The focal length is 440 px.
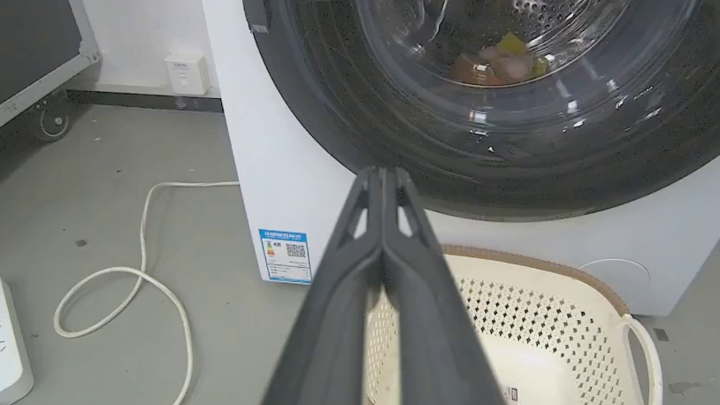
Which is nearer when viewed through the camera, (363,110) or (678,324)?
(363,110)

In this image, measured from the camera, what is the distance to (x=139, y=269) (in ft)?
2.506

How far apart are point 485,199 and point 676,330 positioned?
1.386 feet

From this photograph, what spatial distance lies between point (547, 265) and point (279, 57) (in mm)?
401

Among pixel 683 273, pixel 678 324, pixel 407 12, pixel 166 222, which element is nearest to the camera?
pixel 407 12

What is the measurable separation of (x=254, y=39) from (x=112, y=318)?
51.4 centimetres

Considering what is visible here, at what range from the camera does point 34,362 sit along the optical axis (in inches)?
25.45

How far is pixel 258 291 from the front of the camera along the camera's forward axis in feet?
2.350

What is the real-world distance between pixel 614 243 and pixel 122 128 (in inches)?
43.95

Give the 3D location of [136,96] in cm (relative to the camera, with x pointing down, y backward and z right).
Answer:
(-28.5, -117.8, -60.1)

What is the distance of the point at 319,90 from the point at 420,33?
0.122 metres

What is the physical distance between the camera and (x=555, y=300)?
1.833ft

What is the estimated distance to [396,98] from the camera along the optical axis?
0.443 m

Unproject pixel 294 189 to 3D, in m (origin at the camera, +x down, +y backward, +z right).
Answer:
(-0.017, -0.558, -0.081)

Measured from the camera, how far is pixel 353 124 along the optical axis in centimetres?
44.4

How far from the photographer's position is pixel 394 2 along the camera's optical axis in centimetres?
41.3

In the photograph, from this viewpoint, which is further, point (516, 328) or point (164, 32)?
point (164, 32)

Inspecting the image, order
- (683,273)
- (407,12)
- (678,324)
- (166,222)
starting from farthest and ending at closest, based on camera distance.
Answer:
(166,222) → (678,324) → (683,273) → (407,12)

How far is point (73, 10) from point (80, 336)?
77.5cm

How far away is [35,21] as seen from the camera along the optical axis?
2.996ft

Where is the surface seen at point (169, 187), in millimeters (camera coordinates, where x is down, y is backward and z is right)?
(-33, -927, -394)

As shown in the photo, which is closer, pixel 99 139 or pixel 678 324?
pixel 678 324

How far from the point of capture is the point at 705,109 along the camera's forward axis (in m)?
0.361
